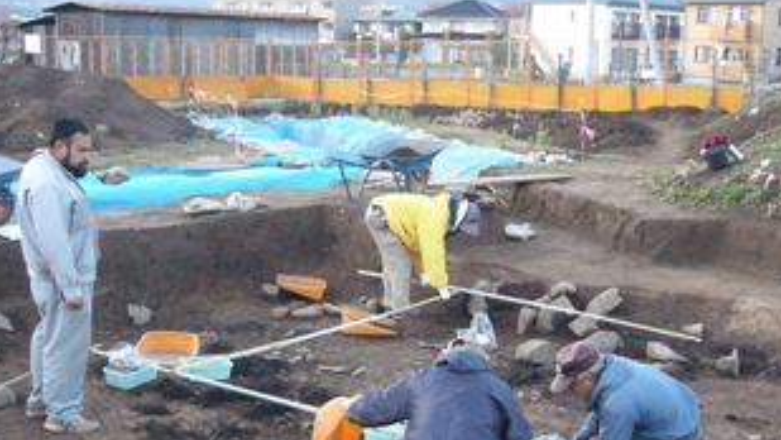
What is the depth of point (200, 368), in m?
7.30
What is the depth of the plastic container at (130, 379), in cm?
724.7
